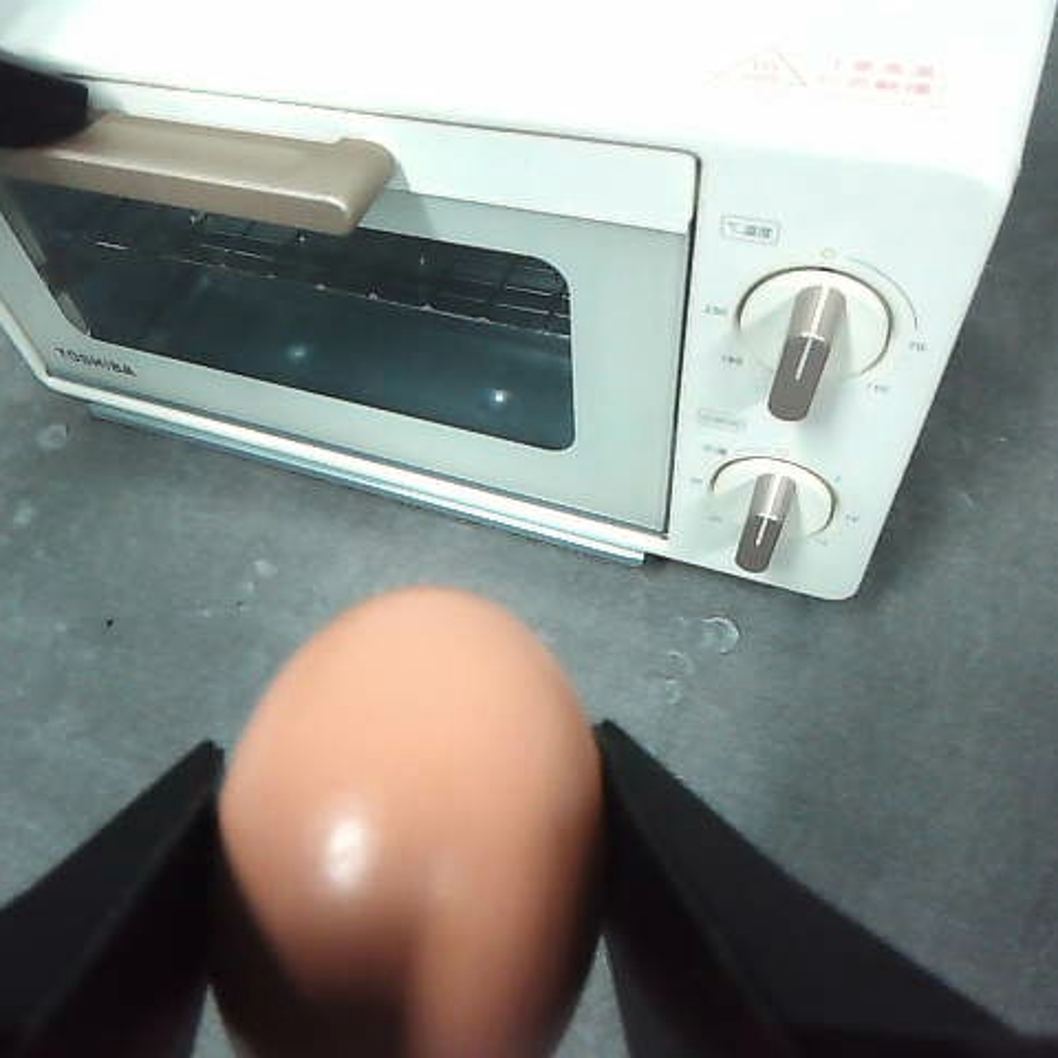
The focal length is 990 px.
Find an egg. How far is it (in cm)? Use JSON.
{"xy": [411, 805], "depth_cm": 9.0}
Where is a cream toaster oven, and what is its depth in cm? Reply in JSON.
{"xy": [596, 276], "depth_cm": 27.2}
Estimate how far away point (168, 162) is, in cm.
26.9
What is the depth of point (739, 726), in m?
0.35
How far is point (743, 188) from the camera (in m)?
0.23
